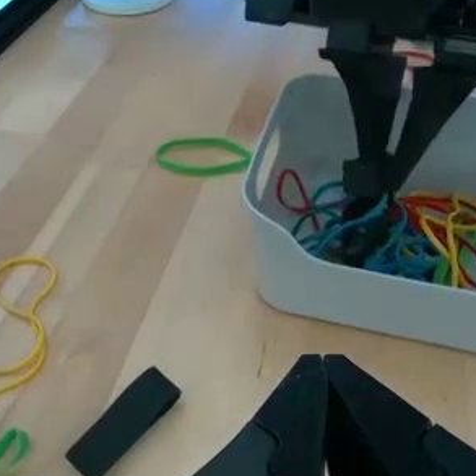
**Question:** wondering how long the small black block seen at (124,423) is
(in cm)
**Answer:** 6 cm or so.

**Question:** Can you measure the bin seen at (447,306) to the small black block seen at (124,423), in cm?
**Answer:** Roughly 17 cm in a straight line.

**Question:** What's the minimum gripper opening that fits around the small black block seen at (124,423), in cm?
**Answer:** Best guess: 2 cm.

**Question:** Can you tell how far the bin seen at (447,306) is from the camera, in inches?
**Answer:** About 11 in.

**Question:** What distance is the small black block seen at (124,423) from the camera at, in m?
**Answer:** 0.26 m from the camera.

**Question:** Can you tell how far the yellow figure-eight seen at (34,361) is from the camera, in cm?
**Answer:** The depth is 29 cm.

